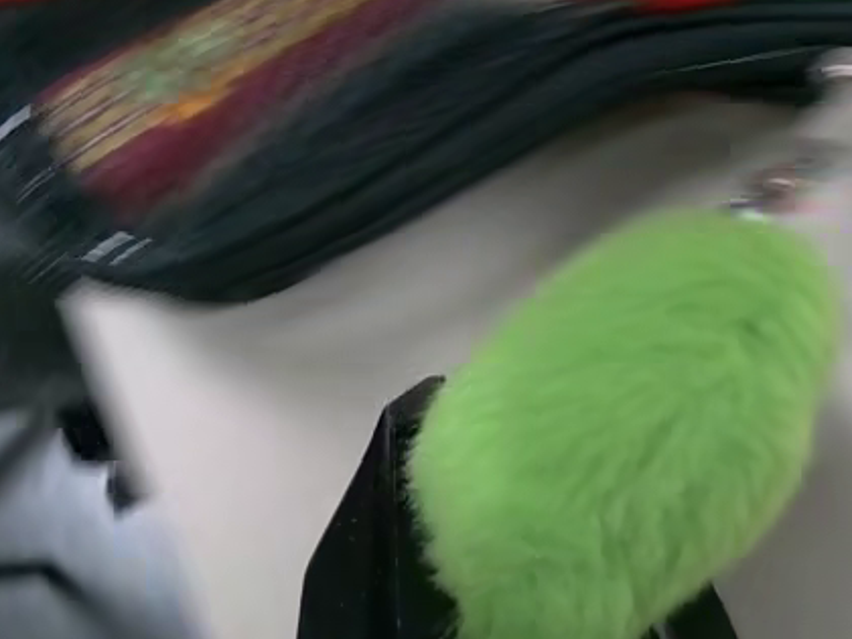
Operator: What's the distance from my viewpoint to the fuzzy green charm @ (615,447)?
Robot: 5.9 cm
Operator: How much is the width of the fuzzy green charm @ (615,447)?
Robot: 2.8 cm
